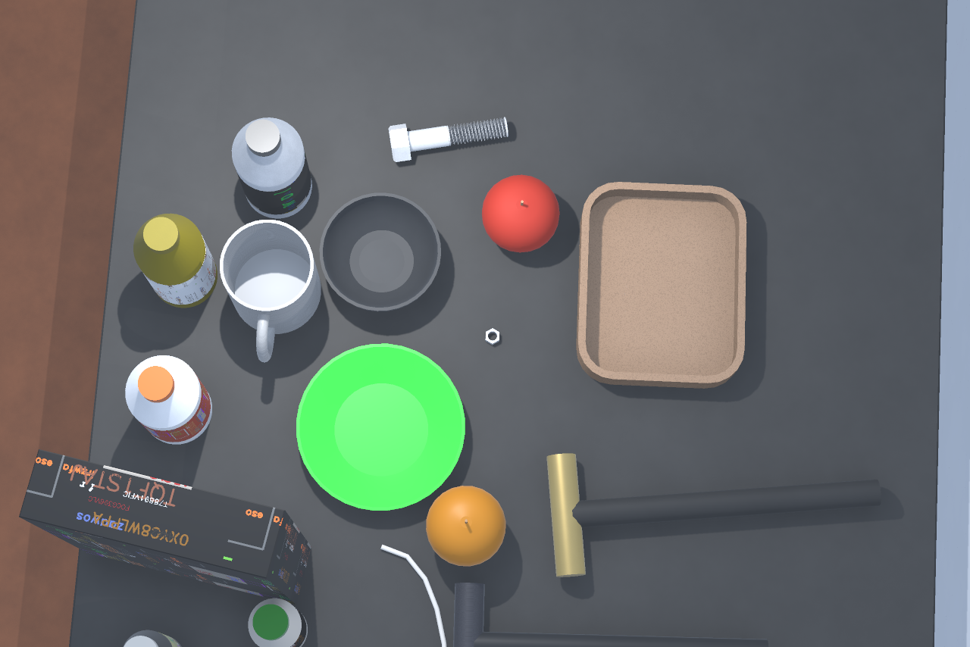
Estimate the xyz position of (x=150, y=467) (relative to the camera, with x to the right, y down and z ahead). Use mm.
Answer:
(-308, 133, 1902)

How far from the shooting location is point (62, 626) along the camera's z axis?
2587 millimetres

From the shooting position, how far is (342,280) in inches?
75.77

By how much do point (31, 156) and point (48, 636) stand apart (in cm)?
62.4

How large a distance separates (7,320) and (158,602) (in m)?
0.886

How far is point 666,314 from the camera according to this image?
6.350 feet

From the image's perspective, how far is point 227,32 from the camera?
1.988 metres

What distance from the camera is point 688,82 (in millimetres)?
1984

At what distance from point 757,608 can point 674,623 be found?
0.078m

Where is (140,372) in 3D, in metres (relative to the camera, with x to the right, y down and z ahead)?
(-0.301, 0.043, 1.804)

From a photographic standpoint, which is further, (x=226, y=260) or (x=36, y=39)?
(x=36, y=39)

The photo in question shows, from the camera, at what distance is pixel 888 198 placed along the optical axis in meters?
1.964

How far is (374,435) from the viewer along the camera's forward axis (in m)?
1.907

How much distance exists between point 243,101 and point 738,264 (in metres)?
0.495

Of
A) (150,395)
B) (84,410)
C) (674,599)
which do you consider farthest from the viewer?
(84,410)

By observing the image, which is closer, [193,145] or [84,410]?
[193,145]

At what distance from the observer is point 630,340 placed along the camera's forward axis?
193.0cm
